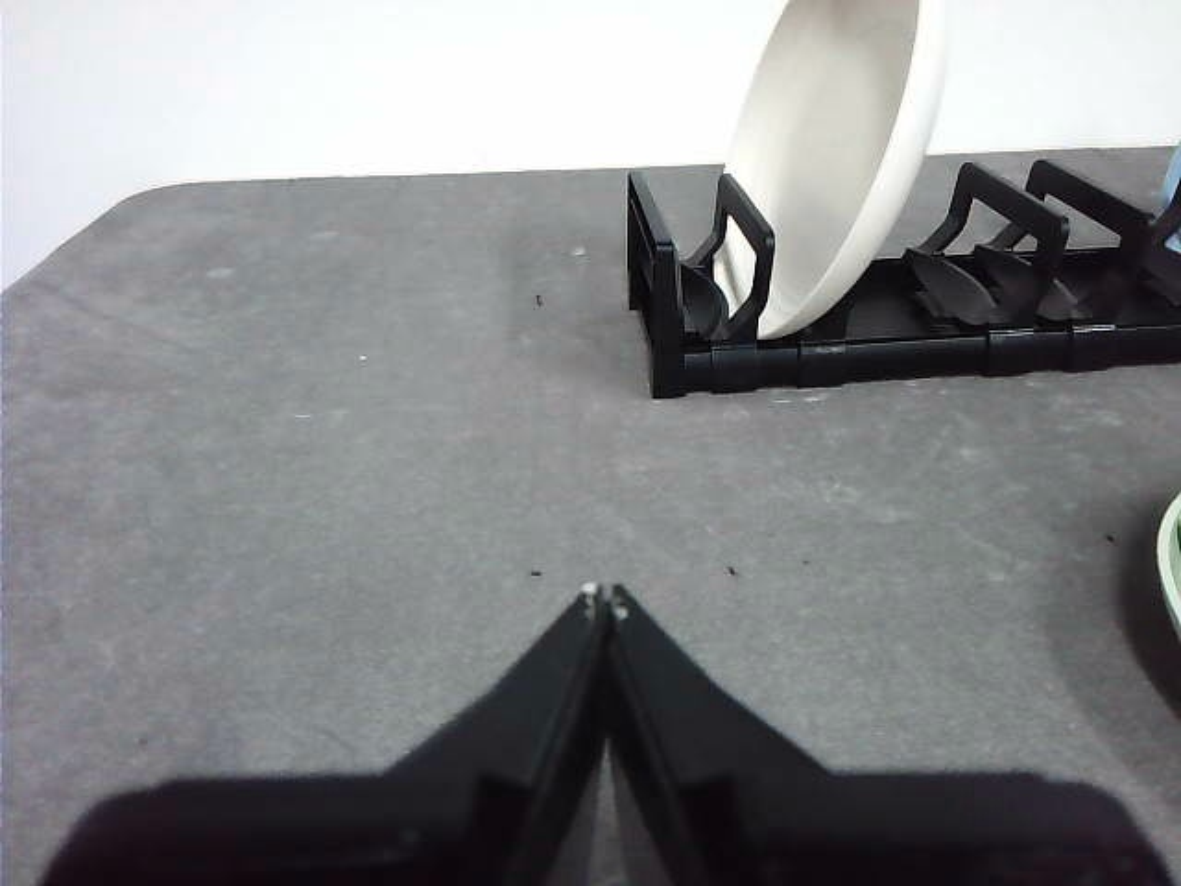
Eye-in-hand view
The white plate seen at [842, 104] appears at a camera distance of 424 mm.
